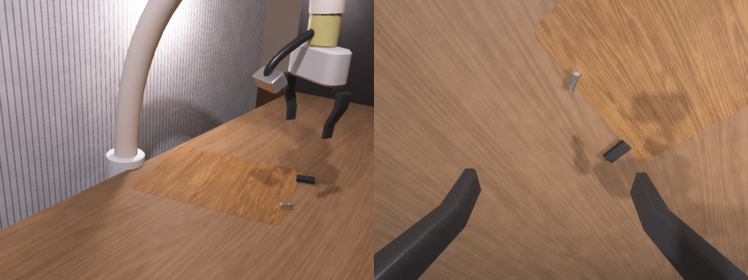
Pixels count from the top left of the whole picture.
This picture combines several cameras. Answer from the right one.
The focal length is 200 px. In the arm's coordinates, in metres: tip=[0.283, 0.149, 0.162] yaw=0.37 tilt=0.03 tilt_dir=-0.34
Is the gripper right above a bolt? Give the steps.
Bolt: pixel (573, 79)
Where the gripper would land: (556, 81)
Offset right in the picture ≈ 0.021 m
Offset up in the picture ≈ 0.005 m
Picture right, in the arm's axes = (cos(yaw), sin(yaw)) = (cos(0.37), sin(0.37)) = (0.932, 0.362)
Picture up, in the arm's axes = (-sin(yaw), cos(yaw)) = (-0.362, 0.932)
Move = offset right · picture right + offset up · picture up = 0.021 · (0.932, 0.362) + 0.005 · (-0.362, 0.932) = (0.018, 0.012) m
Goal = tip + move = (0.283, 0.149) + (0.018, 0.012) = (0.301, 0.161) m
Distance to move = √(0.018² + 0.012²) = 0.022 m
Lined up (within 0.02 m)? 0.022 ≥ 0.02, so no
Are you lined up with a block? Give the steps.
Block: pixel (616, 151)
Where the gripper would land: (556, 81)
Offset right in the picture ≈ 0.096 m
Offset up in the picture ≈ -0.106 m
Picture right, in the arm's axes = (cos(yaw), sin(yaw)) = (cos(0.37), sin(0.37)) = (0.932, 0.362)
Picture up, in the arm's axes = (-sin(yaw), cos(yaw)) = (-0.362, 0.932)
Move = offset right · picture right + offset up · picture up = 0.096 · (0.932, 0.362) + (-0.106) · (-0.362, 0.932) = (0.128, -0.064) m
Goal = tip + move = (0.283, 0.149) + (0.128, -0.064) = (0.411, 0.085) m
Distance to move = √(0.128² + (-0.064)²) = 0.143 m
Lined up (within 0.02 m)? 0.143 ≥ 0.02, so no
